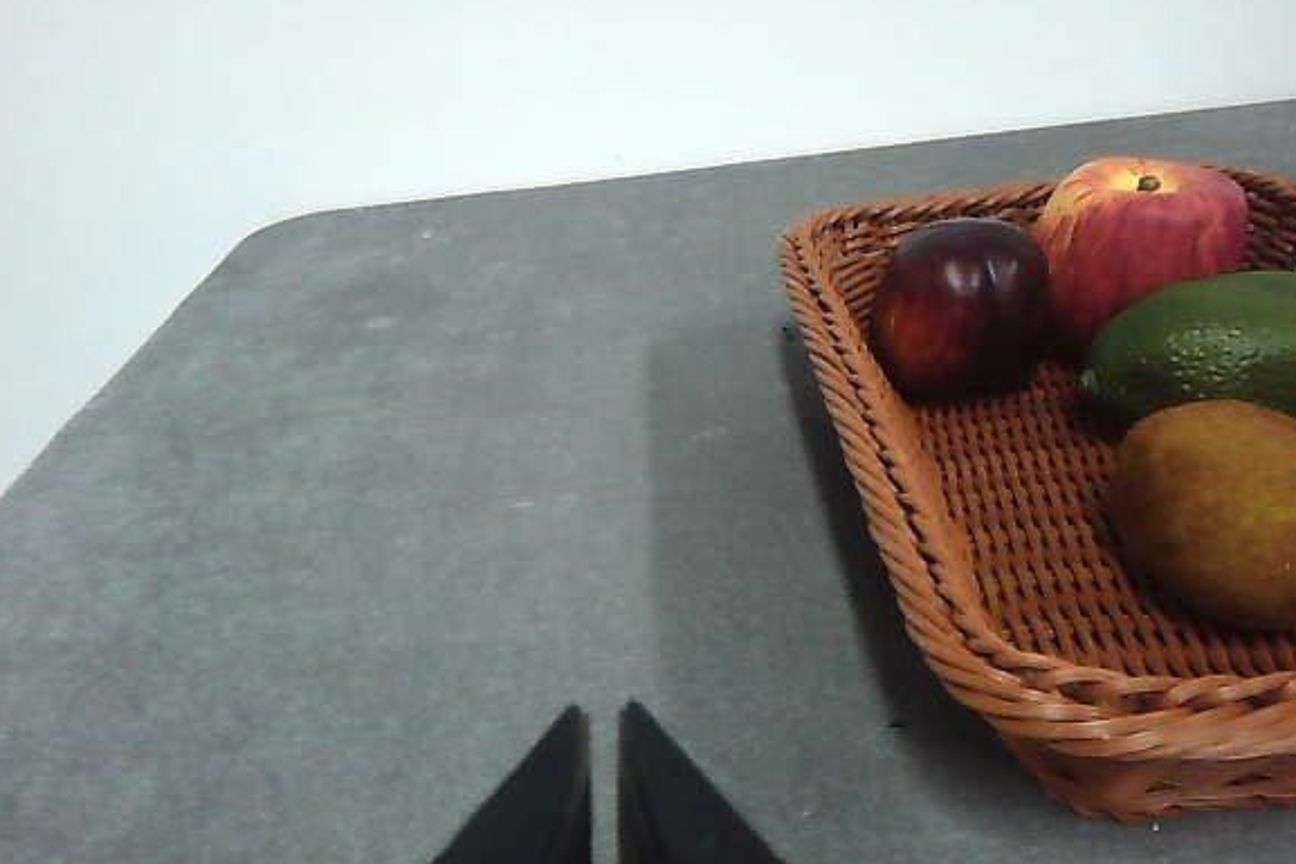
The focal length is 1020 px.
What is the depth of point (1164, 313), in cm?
32.1
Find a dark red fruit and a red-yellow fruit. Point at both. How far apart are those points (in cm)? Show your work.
Dark red fruit: at (960, 306), depth ≈ 34.8 cm
Red-yellow fruit: at (1139, 230), depth ≈ 34.4 cm
Gap across the image ≈ 6.3 cm
Depth gap = 34.8 − 34.4 = 0.4 cm
Distance = √(gap across the image² + depth gap²) = √(6.3² + 0.4²) = 6.3 cm
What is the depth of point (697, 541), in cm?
34.7
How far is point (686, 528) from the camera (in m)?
0.354
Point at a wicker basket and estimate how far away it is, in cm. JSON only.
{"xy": [917, 499], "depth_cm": 25.3}
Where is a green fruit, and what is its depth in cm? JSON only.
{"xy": [1205, 337], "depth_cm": 31.1}
